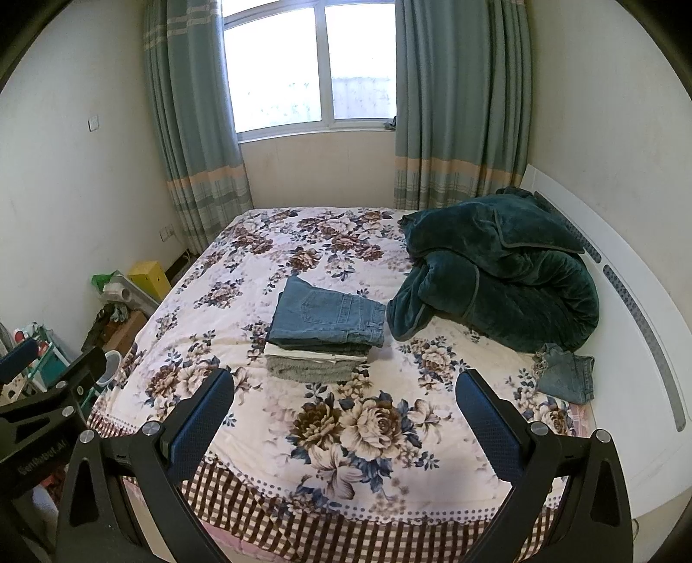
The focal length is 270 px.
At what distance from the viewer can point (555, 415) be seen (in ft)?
2.197

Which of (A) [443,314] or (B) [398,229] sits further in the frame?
(B) [398,229]

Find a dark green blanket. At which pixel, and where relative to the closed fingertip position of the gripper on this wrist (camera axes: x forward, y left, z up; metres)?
[498,269], offset (0.745, -0.579, 0.122)

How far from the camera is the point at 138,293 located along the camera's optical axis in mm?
1585

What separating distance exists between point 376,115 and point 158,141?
1982 mm

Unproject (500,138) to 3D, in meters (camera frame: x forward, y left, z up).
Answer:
(1.360, -1.075, 1.041)

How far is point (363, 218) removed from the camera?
5.329ft

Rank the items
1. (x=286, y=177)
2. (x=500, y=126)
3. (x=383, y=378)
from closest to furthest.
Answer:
1. (x=383, y=378)
2. (x=500, y=126)
3. (x=286, y=177)

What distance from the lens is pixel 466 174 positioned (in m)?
1.596

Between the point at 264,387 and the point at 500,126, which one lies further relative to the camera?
the point at 500,126

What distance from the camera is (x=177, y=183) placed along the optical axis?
2.074 metres

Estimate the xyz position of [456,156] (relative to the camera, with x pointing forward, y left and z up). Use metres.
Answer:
(1.560, -0.794, 0.935)

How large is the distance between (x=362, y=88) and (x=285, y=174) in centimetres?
96.3

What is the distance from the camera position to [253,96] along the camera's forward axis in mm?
1763

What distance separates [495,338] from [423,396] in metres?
0.384

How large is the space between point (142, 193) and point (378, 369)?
2.361 m

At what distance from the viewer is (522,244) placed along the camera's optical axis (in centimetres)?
83.0

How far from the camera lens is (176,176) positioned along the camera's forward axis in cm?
202.5

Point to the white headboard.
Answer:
(627, 303)
